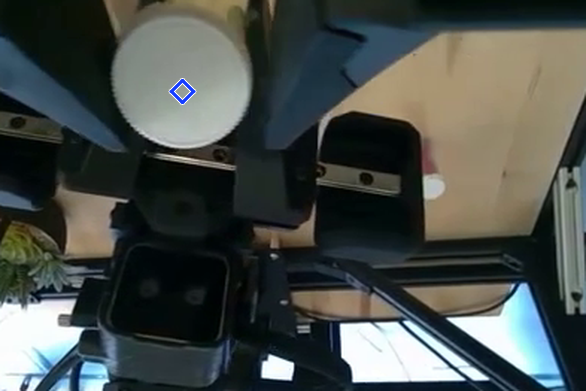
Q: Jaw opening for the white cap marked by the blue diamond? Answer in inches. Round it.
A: 1 inch
